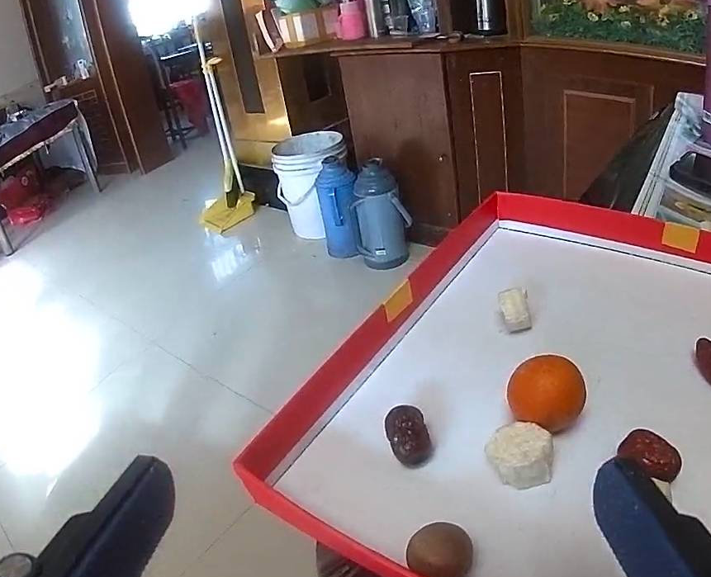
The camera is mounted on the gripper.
1. Compute the depth of the spot at pixel (99,140) in camera coordinates.
11 feet
2. What's the range from the camera to the spot at pixel (4,442)?
4 feet
3. From where this photo was taken, how far away is the spot at pixel (27,94)?
12 feet
4. Is the camera more than 0.5 feet away from the spot at pixel (451,390)? Write 1 for yes and 0 for no.
1
5. Between the spot at pixel (74,352) and the spot at pixel (99,140), how far is it?
8 feet
6. How far from the camera would you say the spot at pixel (72,415) is?
5 feet
7. Can you see whether the spot at pixel (124,130) or the spot at pixel (74,352) is farther from the camera?
the spot at pixel (124,130)
